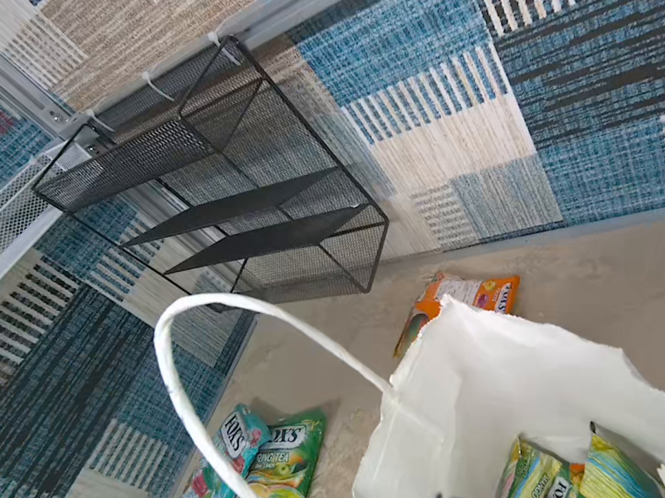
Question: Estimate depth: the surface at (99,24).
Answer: Roughly 0.654m from the viewpoint.

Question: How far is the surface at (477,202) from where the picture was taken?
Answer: Close to 0.637m.

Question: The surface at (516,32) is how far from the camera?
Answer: Maybe 0.458m.

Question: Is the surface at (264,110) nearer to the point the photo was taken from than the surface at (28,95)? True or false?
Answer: True.

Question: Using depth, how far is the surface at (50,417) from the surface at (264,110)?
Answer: That's roughly 0.505m.

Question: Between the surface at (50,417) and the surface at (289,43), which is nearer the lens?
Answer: Closer: the surface at (289,43)

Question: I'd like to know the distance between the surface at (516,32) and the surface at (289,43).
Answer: About 0.263m apart.

